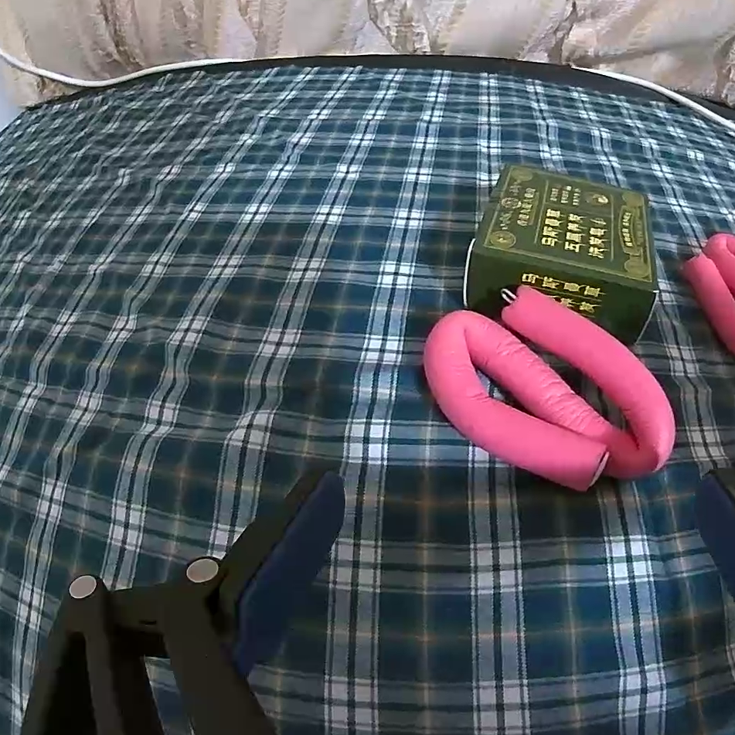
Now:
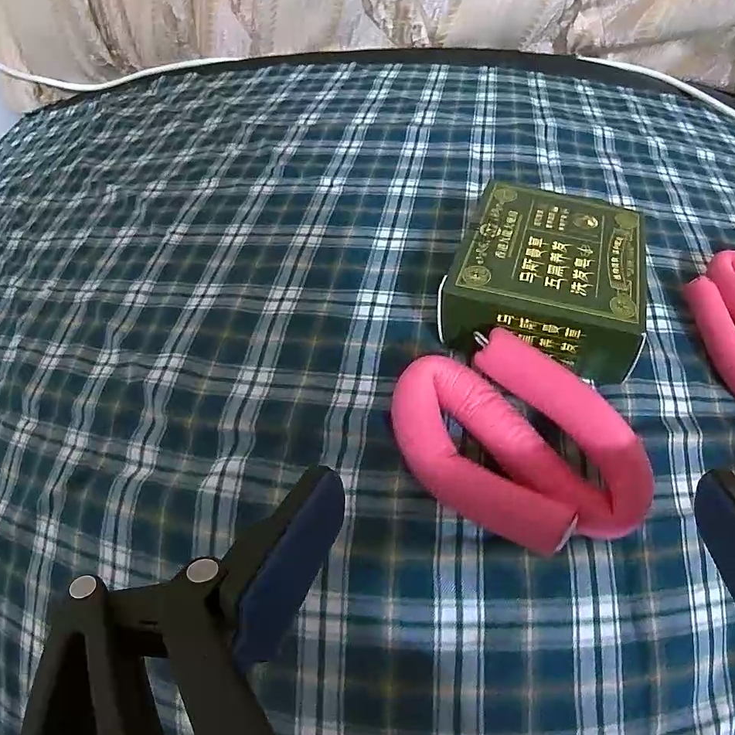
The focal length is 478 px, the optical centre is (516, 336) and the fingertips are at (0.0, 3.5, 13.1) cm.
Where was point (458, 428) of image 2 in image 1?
[485, 380]
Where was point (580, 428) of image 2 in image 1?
[604, 373]
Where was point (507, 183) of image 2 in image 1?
[521, 167]
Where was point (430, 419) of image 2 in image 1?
[463, 366]
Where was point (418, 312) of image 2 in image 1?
[440, 282]
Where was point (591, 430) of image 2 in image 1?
[615, 375]
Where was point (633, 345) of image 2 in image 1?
[645, 306]
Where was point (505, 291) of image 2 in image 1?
[530, 252]
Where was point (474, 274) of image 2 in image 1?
[500, 238]
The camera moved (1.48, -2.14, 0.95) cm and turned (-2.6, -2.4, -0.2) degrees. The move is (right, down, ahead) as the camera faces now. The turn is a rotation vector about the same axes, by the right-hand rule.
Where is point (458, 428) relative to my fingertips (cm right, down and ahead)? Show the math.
Match in image 1: (485, 380)
Lens distortion: small
Without the rotation = (485, 380) rotated by (2.6, 2.4, 0.2) degrees = (505, 358)
Disparity in y = 358 - 428 = -70 px
Pixels from centre = 358 - 336 = 22 px
Depth = (focal length × move down - pixels from centre × move ahead) / disparity = (478 × (-2.14) - 22 × 0.95) / (-70) = (-1022.92 - 20.9) / (-70) = -1043.82 / (-70) = 14.9 cm
Right of the camera = (x - centre x) × depth / focal length = (458 - 516) × 14.9 / 478 = -1.8 cm
Down from the camera = (y - centre y) × depth / focal length = (428 - 336) × 14.9 / 478 = 2.9 cm
Offset = (right, down, depth) - fingertips = (-1.8, 2.9, 14.9) - (0.0, 3.5, 13.1) = (-1.8, -0.6, 1.8) cm
Would closing now pinch that exact spot? no
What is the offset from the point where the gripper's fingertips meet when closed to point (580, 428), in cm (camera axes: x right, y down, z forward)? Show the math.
Match in image 1: (604, 373)
Lens distortion: small
Without the rotation = (604, 373) rotated by (2.6, 2.4, 0.2) degrees = (625, 352)
Disparity in y = 352 - 428 = -76 px
Pixels from centre = 352 - 336 = 16 px
Depth = (focal length × move down - pixels from centre × move ahead) / disparity = (478 × (-2.14) - 16 × 0.95) / (-76) = (-1022.92 - 15.2) / (-76) = -1038.12 / (-76) = 13.7 cm
Right of the camera = (x - centre x) × depth / focal length = (580 - 516) × 13.7 / 478 = 1.8 cm
Down from the camera = (y - centre y) × depth / focal length = (428 - 336) × 13.7 / 478 = 2.6 cm
Offset = (right, down, depth) - fingertips = (1.8, 2.6, 13.7) - (0.0, 3.5, 13.1) = (1.8, -0.9, 0.6) cm
Would closing now pinch that exact spot? maybe
